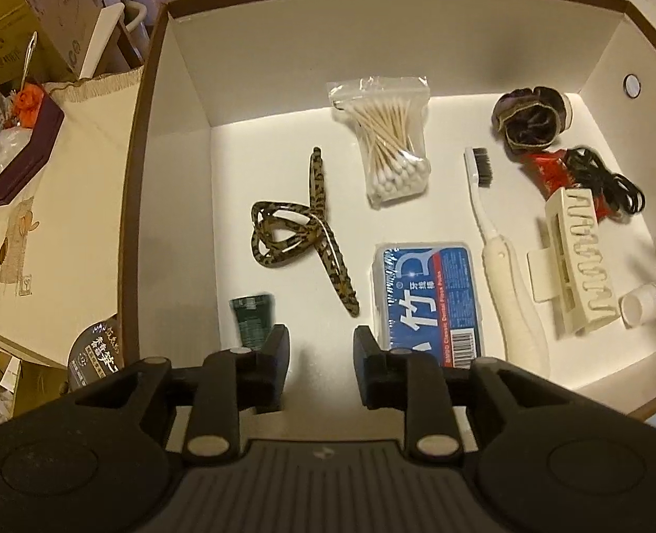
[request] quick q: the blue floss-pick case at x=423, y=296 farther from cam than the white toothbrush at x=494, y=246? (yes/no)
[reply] no
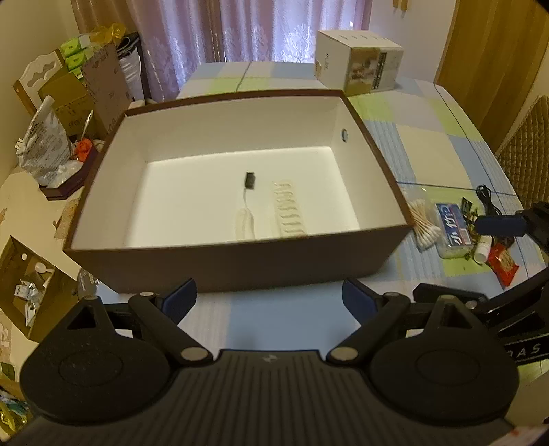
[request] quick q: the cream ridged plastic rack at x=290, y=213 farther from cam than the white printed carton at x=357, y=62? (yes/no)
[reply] no
